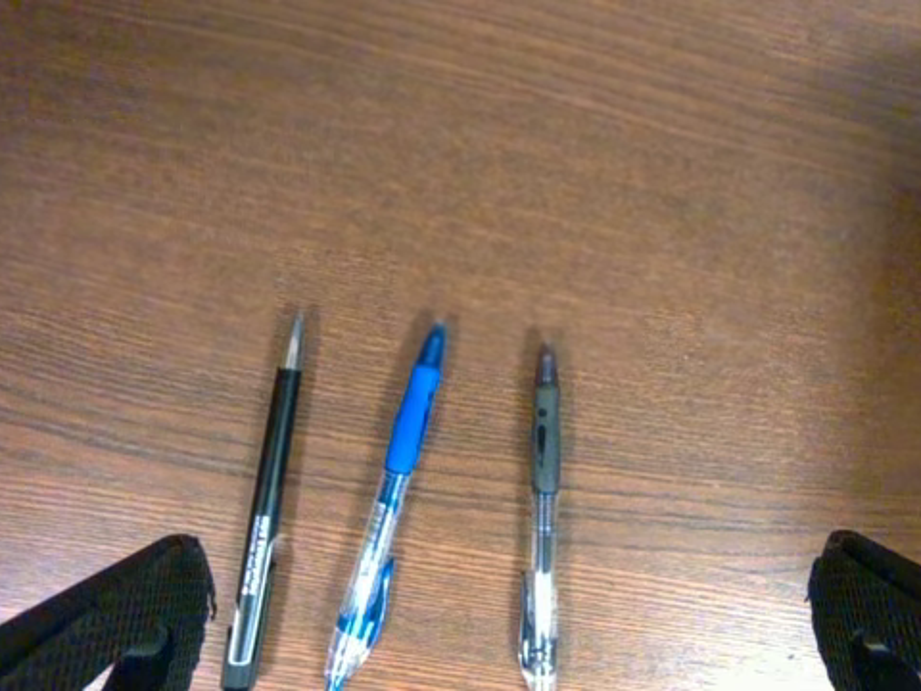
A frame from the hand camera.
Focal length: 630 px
Tell me the along-axis distance from the gripper's tips to the grey pen seen at [540, 592].
Answer:
0.100 m
How far are the pincers' tips from the blue pen seen at [363, 605]?
Answer:
0.156 m
Which way, and how far, should the hand shift sideways to be centered on the grey pen seen at [540, 592]?
Answer:
right: 0.007 m
fingertips to the black pen seen at [240, 665] under 0.32 m?
Answer:
yes
